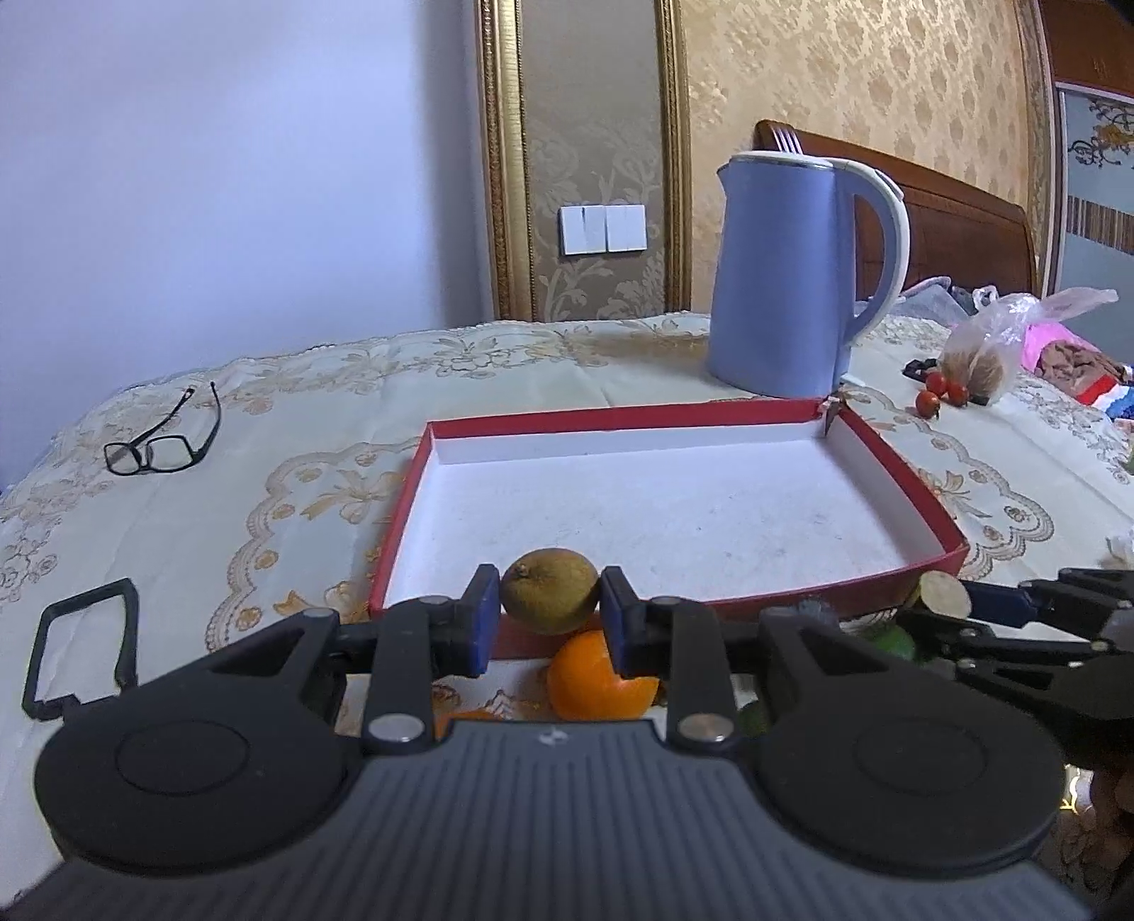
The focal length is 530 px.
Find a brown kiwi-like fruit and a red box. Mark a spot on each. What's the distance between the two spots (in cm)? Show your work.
Brown kiwi-like fruit: pixel (551, 582), depth: about 14.0 cm
Red box: pixel (947, 550), depth: about 23.6 cm
Gap across the image: about 22.8 cm
Depth gap = 23.6 - 14.0 = 9.6 cm
Total distance = sqrt(gap across the image^2 + depth gap^2) = sqrt(22.8^2 + 9.6^2) = 24.7 cm
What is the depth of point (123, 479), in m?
0.377
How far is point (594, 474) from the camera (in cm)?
35.9
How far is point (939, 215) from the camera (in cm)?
116.8
